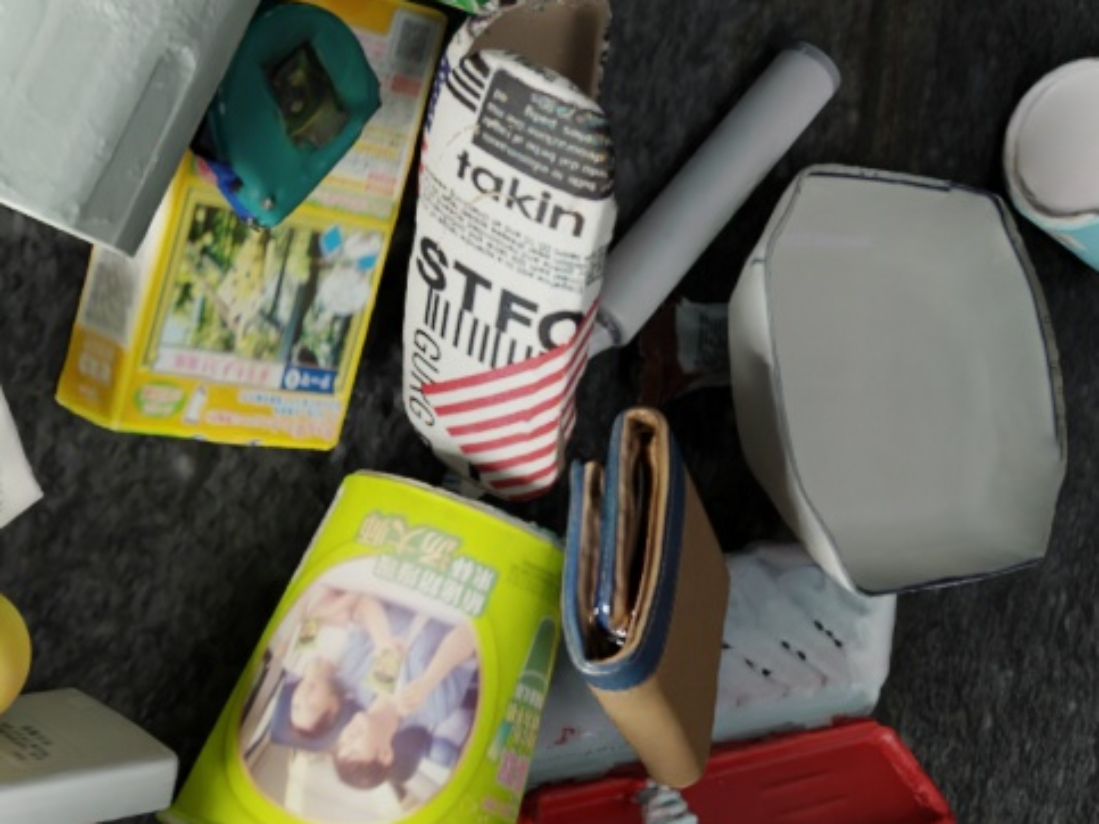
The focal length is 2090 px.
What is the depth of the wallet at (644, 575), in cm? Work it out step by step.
Opposite edges: (660, 411), (639, 763)
Real size: about 11.5 cm
Size in pixels = sqrt((660 - 639)^2 + (763 - 411)^2) = 353 px
Distance = focal length * real size / size in pixels = 2090 * 11.5 / 353 = 68.1 cm
